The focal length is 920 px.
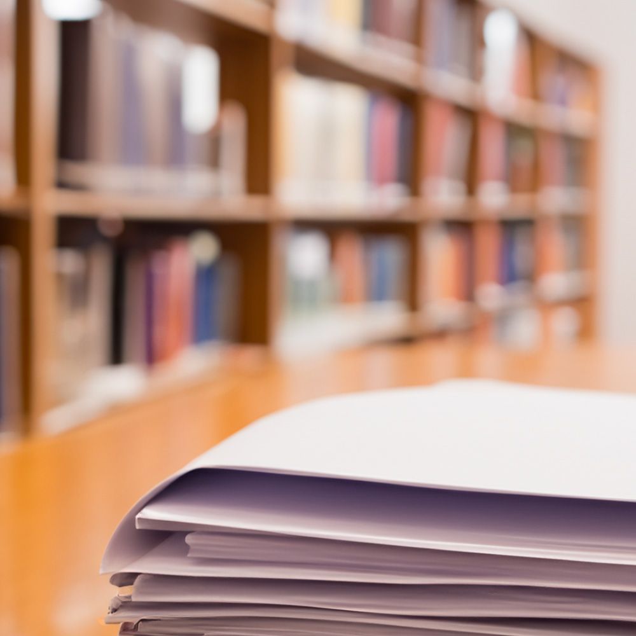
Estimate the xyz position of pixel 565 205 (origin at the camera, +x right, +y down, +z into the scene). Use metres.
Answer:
(1.20, -0.54, 4.46)

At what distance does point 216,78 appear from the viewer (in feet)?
7.11

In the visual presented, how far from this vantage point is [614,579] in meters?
0.31

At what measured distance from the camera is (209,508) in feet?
1.09

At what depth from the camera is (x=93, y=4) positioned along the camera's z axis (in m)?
1.70

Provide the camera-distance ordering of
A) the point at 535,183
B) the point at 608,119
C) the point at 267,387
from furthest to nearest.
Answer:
the point at 608,119, the point at 535,183, the point at 267,387

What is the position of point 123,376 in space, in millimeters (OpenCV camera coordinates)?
(-378, 114, 1785)

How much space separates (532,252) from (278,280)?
6.89 feet

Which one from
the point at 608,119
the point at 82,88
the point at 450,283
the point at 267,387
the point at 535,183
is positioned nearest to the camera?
the point at 267,387

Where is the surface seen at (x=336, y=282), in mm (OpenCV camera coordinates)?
(54, -102, 2654)

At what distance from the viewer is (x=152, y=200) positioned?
1758 millimetres

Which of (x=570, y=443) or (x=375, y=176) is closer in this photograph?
(x=570, y=443)

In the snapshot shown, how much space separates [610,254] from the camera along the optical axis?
5.12m

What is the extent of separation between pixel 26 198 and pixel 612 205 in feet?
14.0

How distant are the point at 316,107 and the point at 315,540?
2187 millimetres

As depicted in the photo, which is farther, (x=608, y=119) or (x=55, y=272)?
(x=608, y=119)

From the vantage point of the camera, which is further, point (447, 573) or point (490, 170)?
point (490, 170)

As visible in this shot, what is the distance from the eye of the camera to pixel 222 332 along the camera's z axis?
2.20 metres

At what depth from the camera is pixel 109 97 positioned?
1.65m

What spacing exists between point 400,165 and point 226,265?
0.89 m

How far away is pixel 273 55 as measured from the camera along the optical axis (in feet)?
6.88

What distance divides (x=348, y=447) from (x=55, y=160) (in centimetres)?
135

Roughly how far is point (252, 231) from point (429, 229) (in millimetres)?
992
